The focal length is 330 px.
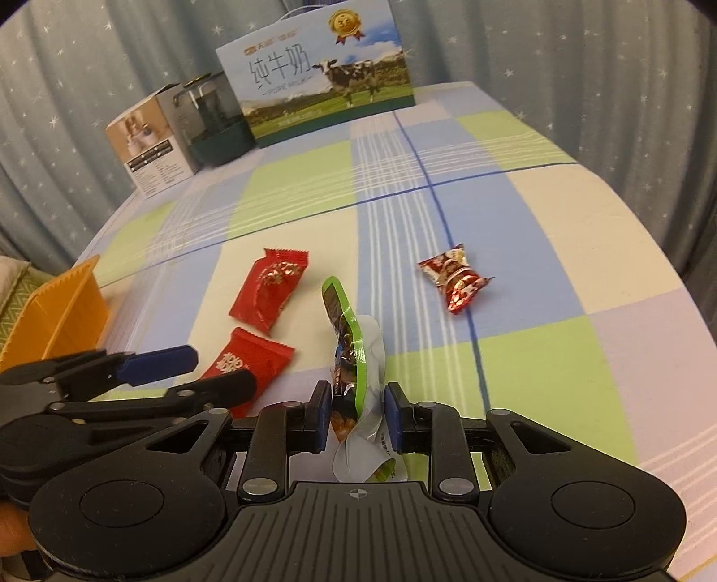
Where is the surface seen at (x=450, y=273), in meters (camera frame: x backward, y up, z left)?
(-0.208, 0.023, -0.059)

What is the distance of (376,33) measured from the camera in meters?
0.37

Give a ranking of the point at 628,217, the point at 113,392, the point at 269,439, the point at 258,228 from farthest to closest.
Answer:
the point at 258,228 > the point at 113,392 > the point at 628,217 > the point at 269,439

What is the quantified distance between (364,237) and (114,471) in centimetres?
25.1

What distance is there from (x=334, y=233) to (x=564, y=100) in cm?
76.3

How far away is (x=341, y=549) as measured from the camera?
0.04 meters

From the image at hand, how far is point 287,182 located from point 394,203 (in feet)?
0.51

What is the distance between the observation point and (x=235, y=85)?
16.59 inches

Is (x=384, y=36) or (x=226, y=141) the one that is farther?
(x=226, y=141)

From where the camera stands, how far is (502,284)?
0.684 ft

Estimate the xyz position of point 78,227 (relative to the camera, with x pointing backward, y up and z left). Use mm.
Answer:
(-860, 295, 992)

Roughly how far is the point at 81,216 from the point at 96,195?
189 mm

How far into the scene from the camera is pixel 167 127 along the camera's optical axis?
46.1 centimetres

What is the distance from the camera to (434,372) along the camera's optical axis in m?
0.18

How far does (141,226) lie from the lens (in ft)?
1.52

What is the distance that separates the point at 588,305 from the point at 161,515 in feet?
0.75

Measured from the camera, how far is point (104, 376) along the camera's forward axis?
151 millimetres

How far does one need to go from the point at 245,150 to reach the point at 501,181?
17.20 inches

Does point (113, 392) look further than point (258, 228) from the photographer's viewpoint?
No

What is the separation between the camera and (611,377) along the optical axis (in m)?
0.15

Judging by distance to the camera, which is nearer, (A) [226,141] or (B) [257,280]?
(B) [257,280]

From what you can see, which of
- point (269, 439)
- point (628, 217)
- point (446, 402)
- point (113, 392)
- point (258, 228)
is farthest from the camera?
point (258, 228)

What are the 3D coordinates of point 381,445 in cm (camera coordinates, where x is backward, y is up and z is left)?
(-12.4, -5.3, -0.9)
